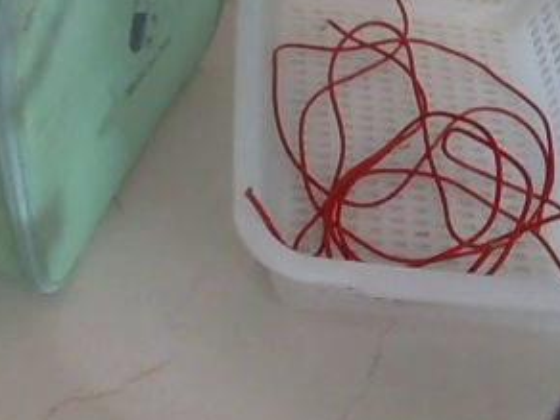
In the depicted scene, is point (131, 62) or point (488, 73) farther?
point (488, 73)

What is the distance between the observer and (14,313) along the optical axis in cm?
41.9

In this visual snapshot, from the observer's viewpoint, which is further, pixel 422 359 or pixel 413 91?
pixel 413 91

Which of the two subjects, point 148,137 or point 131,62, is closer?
point 131,62

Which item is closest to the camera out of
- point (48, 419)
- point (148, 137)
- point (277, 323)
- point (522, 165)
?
point (48, 419)

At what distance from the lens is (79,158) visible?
0.371 meters

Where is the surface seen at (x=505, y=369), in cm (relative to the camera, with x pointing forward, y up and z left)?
(45.6, -9.5, -13.3)

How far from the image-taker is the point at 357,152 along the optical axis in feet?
1.716

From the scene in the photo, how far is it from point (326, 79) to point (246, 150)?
7.51 inches

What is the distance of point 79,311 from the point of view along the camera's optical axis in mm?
427

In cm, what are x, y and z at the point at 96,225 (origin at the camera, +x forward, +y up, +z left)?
(46.2, -1.0, 11.4)

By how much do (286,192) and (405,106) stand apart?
12.4 cm

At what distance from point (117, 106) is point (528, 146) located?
30.1 cm

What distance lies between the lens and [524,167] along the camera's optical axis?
0.529 m

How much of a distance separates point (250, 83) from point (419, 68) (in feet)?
0.688

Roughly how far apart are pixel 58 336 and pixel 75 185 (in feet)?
0.313

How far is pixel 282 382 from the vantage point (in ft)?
1.398

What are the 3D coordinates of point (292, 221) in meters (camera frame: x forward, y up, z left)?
(0.478, -0.008, -0.007)

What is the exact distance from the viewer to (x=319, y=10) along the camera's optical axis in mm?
597

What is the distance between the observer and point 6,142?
0.968 ft

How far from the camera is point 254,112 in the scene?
40.0 centimetres

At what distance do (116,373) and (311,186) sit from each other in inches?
6.93

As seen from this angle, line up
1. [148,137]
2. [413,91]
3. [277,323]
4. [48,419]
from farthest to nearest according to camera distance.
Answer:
[413,91] → [148,137] → [277,323] → [48,419]
